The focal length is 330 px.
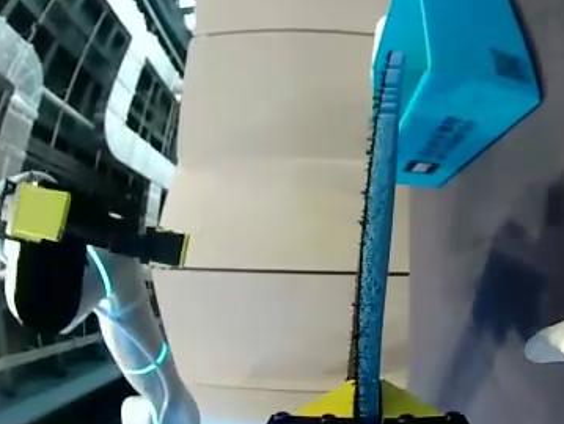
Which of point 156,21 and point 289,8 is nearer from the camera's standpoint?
point 289,8

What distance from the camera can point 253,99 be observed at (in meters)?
1.83

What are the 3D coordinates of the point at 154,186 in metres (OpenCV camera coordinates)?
(-2.647, -0.589, 6.484)

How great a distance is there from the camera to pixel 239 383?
1773mm

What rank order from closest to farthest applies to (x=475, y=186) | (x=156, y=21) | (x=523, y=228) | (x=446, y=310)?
1. (x=523, y=228)
2. (x=475, y=186)
3. (x=446, y=310)
4. (x=156, y=21)

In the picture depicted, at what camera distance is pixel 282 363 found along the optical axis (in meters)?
1.70

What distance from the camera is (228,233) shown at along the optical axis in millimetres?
1686

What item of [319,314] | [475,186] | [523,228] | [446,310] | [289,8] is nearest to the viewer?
[523,228]

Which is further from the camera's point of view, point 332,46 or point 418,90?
point 332,46

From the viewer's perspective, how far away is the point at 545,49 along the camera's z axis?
25.6 cm

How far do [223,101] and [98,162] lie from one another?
430.0cm

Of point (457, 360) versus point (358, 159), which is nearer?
point (457, 360)

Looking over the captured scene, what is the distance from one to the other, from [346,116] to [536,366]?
1701 millimetres

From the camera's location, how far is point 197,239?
168.7 cm

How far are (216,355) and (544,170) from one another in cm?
182.0

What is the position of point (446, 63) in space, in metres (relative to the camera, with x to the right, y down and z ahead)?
(0.157, -0.161, 0.288)

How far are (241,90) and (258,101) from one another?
0.422 ft

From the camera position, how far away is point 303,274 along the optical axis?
156.9 cm

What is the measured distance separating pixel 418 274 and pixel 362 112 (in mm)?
1287

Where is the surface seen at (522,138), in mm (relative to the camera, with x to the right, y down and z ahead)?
(282, -102, 320)

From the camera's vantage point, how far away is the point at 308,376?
1.71 m

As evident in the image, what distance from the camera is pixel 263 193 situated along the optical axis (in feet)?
5.80

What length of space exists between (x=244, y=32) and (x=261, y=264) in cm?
136.0
